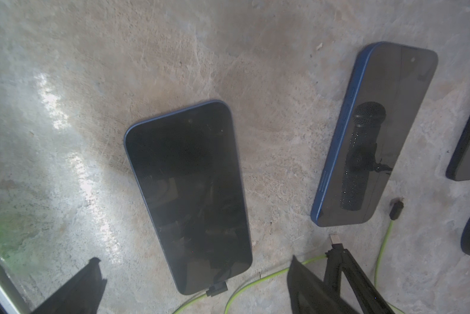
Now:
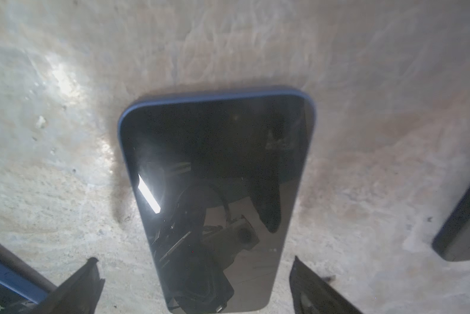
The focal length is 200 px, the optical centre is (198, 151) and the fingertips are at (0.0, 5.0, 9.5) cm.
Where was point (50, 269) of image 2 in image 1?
[252, 170]
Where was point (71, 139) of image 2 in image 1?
[327, 60]
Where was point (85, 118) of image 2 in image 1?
[339, 50]
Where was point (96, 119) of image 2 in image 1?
[343, 51]
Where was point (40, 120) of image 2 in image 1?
[320, 45]
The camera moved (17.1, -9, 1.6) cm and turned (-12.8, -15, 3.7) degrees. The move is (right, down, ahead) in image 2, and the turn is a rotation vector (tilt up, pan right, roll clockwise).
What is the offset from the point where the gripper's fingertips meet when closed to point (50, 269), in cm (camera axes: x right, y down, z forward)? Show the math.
Same point in image 1: (252, 170)
Lens distortion: small
Corrected for the turn = (252, 170) rotated by (12.8, 15, -3.7) degrees = (314, 119)
Parallax in x = 314 - 50 = 264 px
Pixels from centre = 314 - 198 = 116 px
Depth = (focal length * move right - pixels from centre * move ahead) / parallax = (200 * 17.1 - 116 * 1.6) / 264 = (3420 - 185.6) / 264 = 3234.4 / 264 = 12.3 cm
Right of the camera ~ -9.2 cm
Down from the camera ~ 6.8 cm
Offset = (right, down, depth) - fingertips = (-9.2, 6.8, 12.3) - (0.0, 5.0, 9.5) = (-9.2, 1.8, 2.8) cm
Between the fingers? no
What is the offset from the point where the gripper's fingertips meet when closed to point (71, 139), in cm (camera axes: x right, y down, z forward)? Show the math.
Same point in image 1: (327, 60)
Lens distortion: small
Corrected for the turn = (327, 60) rotated by (12.8, 15, -3.7) degrees = (443, -54)
Parallax in x = 443 - 71 = 372 px
Pixels from centre = 443 - 198 = 245 px
Depth = (focal length * move right - pixels from centre * move ahead) / parallax = (200 * 17.1 - 245 * 1.6) / 372 = (3420 - 392) / 372 = 3028 / 372 = 8.1 cm
Right of the camera = (x - centre x) * depth / focal length = (71 - 198) * 8.1 / 200 = -5.1 cm
Down from the camera = (y - centre y) * depth / focal length = (139 - 151) * 8.1 / 200 = -0.5 cm
Offset = (right, down, depth) - fingertips = (-5.1, -0.5, 8.1) - (0.0, 5.0, 9.5) = (-5.1, -5.5, -1.4) cm
Between the fingers? no
